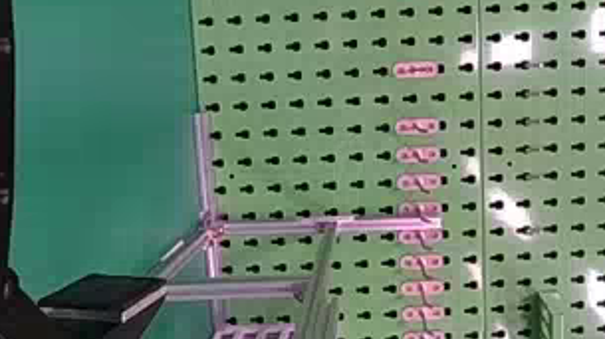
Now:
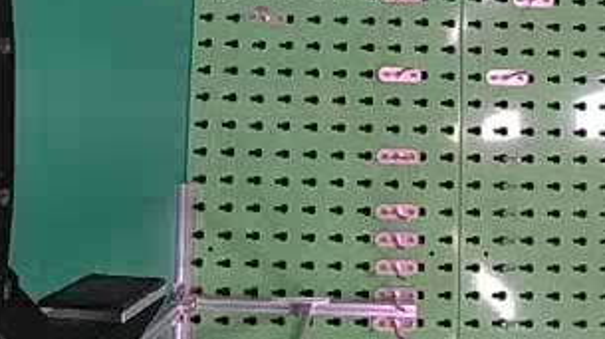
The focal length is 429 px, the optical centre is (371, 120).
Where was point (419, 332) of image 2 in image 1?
[444, 242]
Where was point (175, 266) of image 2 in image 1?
[198, 195]
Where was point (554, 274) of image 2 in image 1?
[578, 180]
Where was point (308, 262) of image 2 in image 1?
[330, 183]
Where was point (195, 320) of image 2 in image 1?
[224, 244]
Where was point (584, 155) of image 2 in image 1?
out of view
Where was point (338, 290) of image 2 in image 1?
[362, 207]
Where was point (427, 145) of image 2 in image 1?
[444, 56]
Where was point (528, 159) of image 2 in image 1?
[551, 65]
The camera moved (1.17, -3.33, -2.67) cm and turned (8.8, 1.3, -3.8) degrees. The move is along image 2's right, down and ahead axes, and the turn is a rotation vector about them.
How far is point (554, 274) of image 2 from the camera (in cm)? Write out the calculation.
Same point in image 1: (578, 180)
Lens distortion: small
With the camera's turn undone = (578, 180) rotated by (-8.8, -1.3, 3.8) degrees = (567, 262)
Shift in x = 567 - 554 = 13 px
Pixels from centre = 567 - 371 = 196 px
Depth = (focal length * move right - pixels from centre * move ahead) / shift = (429 * 1.17 - 196 * (-2.67)) / 13 = (501.93 - (-523.32)) / 13 = 1025.25 / 13 = 78.9 cm
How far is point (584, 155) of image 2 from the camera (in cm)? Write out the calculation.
Same point in image 1: out of view, so can't triangulate
Depth by eye ≈ 78.9 cm
